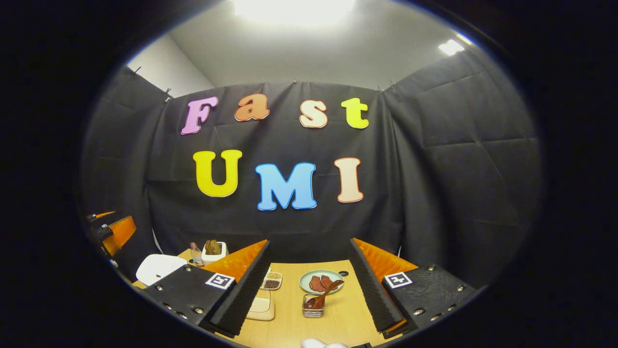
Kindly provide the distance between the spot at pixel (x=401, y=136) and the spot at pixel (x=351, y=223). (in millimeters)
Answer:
717 mm.
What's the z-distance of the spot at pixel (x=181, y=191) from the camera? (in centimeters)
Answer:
75.2 cm.
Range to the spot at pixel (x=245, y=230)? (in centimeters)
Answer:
81.2 cm.
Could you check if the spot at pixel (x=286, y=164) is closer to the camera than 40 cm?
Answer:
No.
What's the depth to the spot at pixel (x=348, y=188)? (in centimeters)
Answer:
88.4 cm.
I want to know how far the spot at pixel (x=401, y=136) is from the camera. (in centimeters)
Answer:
86.8 cm.
